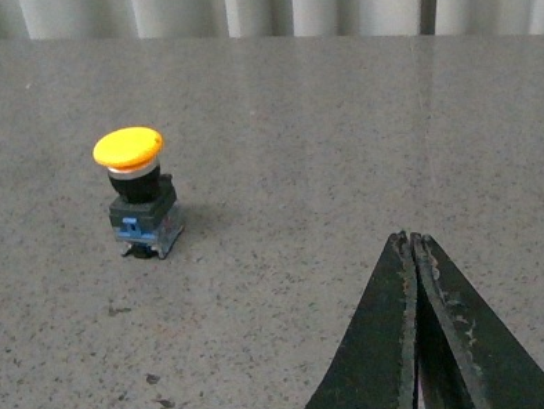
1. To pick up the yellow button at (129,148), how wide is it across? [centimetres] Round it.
Just about 4 cm.
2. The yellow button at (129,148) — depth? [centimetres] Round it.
Estimated at 31 cm.
